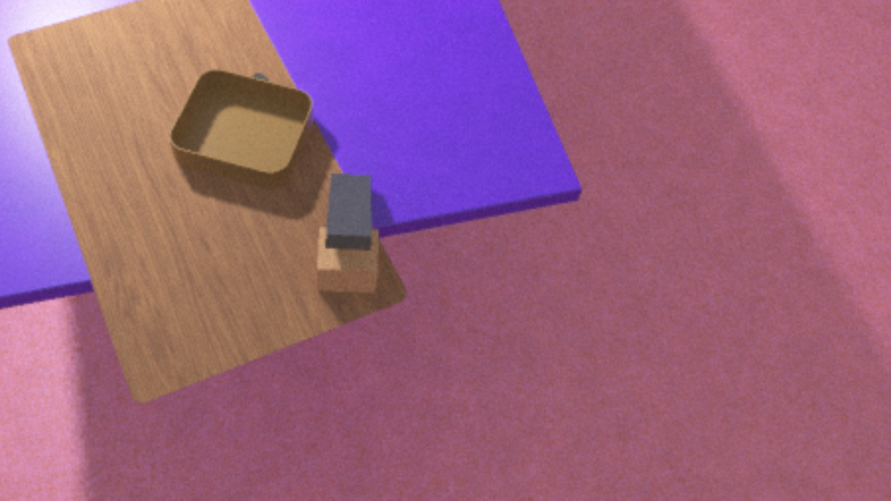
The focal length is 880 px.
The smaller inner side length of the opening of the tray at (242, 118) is 14 cm.
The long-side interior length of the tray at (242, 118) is 16 cm.
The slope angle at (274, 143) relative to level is 0°.
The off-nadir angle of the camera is 32°.
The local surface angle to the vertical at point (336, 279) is 1°.
